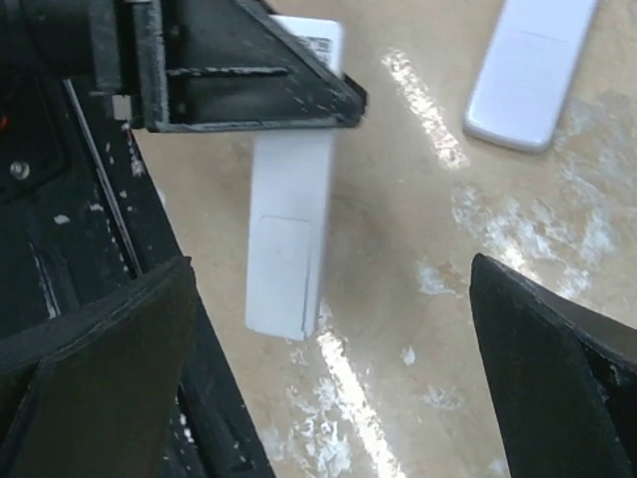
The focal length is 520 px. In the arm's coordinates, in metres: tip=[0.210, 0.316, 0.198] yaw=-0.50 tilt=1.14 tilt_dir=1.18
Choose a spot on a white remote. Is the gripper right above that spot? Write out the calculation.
White remote: at (513, 111)
Going straight down, the gripper lands at: (400, 305)
Offset right in the image ≈ 0.074 m
Offset up in the image ≈ 0.112 m
Image right, in the arm's axes = (cos(yaw), sin(yaw)) = (cos(-0.50), sin(-0.50)) = (0.878, -0.479)
Image up, in the arm's axes = (-sin(yaw), cos(yaw)) = (0.479, 0.878)
Move = offset right * image right + offset up * image up = 0.074 * (0.878, -0.479) + 0.112 * (0.479, 0.878) = (0.119, 0.063) m
Target = tip + move = (0.210, 0.316) + (0.119, 0.063) = (0.329, 0.379) m
Distance to move = sqrt(0.119^2 + 0.063^2) = 0.135 m
Lined up (within 0.02 m)? 0.135 >= 0.02, so no
